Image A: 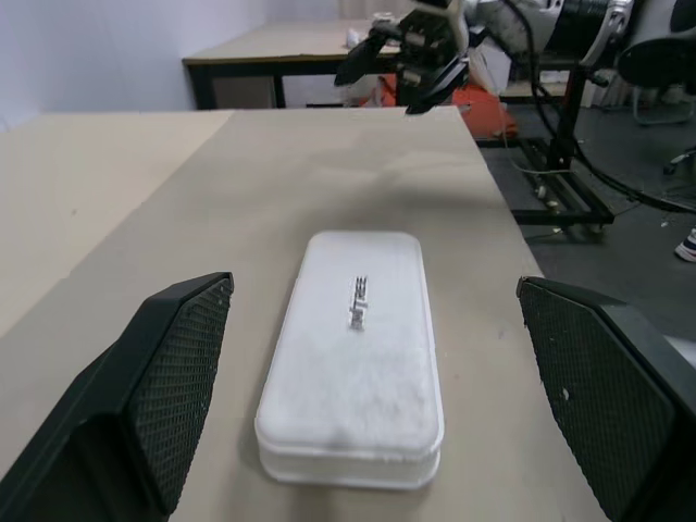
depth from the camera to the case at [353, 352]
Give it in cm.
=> I'd estimate 22.4 cm.
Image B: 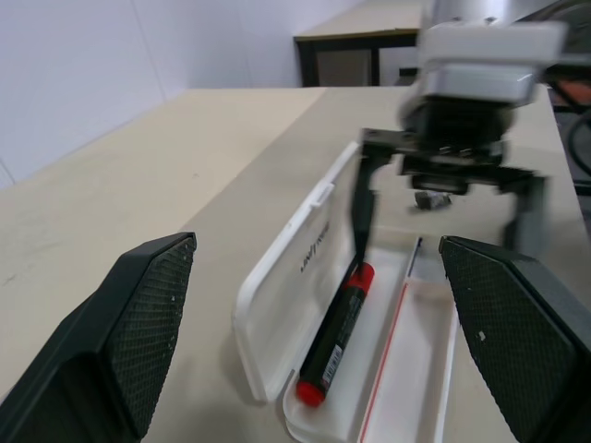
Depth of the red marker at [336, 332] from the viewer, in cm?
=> Estimated at 23.9 cm.
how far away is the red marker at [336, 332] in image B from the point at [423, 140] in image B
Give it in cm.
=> roughly 13.2 cm
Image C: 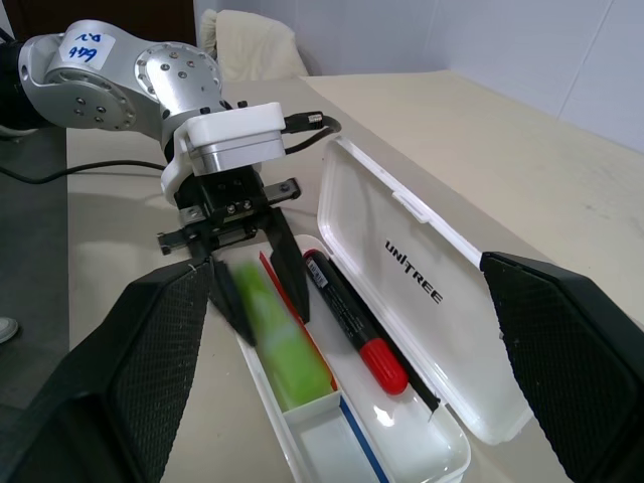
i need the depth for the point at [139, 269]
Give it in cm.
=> Maybe 29.3 cm.
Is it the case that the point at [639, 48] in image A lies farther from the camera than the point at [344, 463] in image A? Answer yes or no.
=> Yes
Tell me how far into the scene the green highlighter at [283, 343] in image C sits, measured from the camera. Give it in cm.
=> That's 25.2 cm.
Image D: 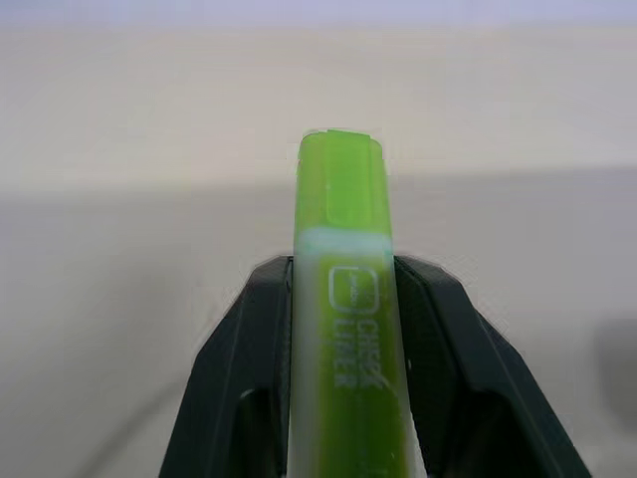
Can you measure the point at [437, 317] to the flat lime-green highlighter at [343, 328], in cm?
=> It's about 1.9 cm.
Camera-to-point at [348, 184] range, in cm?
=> It's 10.2 cm away.
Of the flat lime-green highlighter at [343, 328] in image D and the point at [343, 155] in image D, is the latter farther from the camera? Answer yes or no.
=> Yes
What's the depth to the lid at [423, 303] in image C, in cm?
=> It's roughly 23.7 cm from the lens.
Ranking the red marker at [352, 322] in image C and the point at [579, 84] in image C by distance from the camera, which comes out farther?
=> The more distant is the point at [579, 84] in image C.
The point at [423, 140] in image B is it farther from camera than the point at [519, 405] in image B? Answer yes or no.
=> Yes
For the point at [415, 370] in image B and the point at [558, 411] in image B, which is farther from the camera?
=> That would be the point at [415, 370] in image B.
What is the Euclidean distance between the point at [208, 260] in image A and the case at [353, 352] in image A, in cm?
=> That's roughly 18.0 cm.
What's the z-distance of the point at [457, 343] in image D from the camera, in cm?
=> I'd estimate 6.3 cm.
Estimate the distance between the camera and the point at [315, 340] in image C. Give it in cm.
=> The depth is 26.1 cm.
